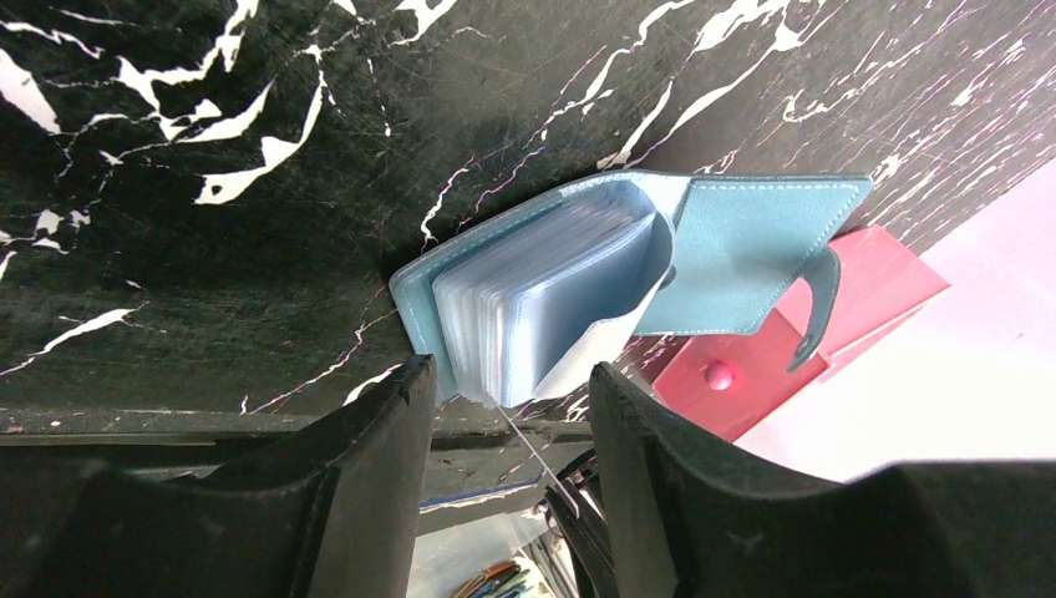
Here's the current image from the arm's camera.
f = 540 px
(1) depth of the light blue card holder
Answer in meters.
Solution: 0.198 m
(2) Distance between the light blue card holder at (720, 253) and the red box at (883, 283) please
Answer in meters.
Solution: 0.251 m
